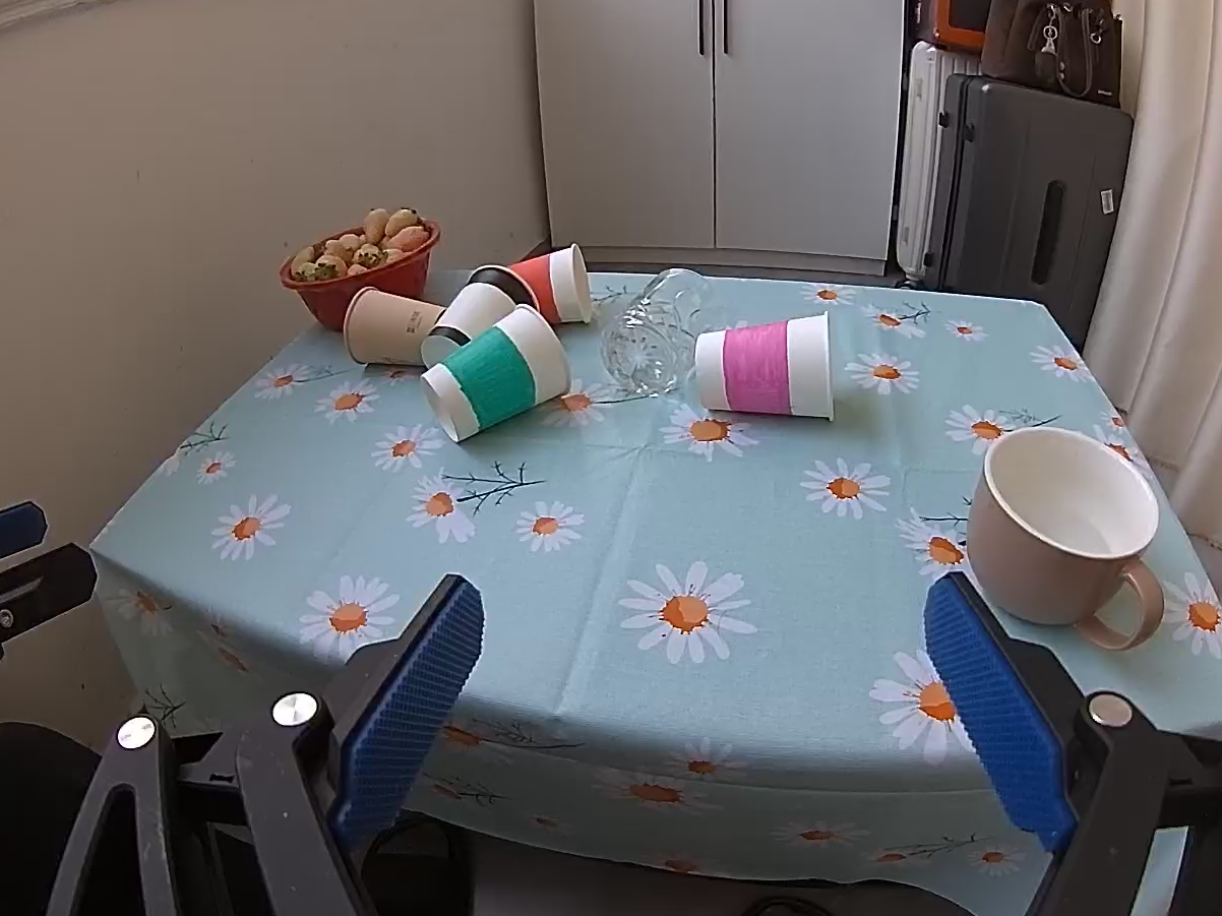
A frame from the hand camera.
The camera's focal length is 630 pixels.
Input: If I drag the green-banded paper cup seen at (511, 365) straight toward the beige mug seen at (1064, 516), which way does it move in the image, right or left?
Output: Right
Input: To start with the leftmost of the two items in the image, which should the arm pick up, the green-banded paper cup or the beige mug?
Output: The green-banded paper cup
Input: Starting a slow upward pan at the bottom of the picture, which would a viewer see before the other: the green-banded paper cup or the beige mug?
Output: The beige mug
